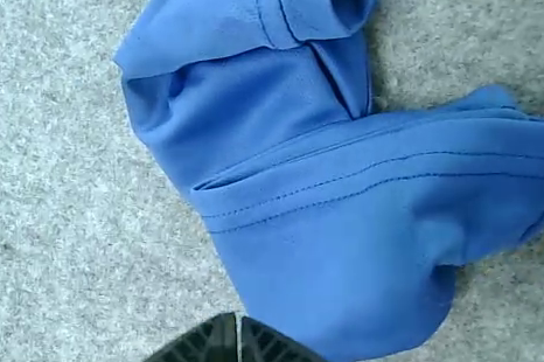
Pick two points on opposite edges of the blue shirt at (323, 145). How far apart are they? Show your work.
Physical span ≈ 16.7 cm
Opposite edges: (148, 4), (469, 262)
Apparent span = √((469 − 148)² + (262 − 4)²) = 412 px
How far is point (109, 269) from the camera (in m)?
0.26
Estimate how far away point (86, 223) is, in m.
0.26
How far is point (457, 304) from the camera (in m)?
0.22
